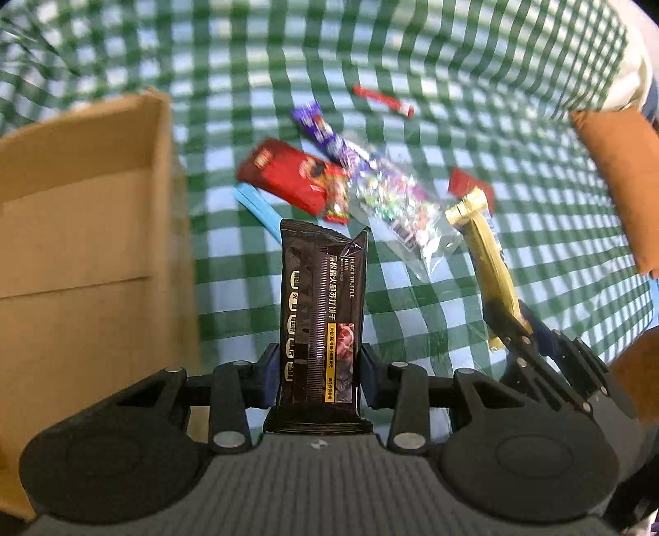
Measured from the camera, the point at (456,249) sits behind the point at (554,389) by 9.0 in.
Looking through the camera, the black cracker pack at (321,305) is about 5.5 in away.
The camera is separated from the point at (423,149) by 16.0 in.
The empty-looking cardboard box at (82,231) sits 9.7 in from the camera.
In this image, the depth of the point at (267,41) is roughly 15.2 in.
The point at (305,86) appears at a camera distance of 15.8 in.
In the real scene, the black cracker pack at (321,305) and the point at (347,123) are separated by 13.1 in, point to point.
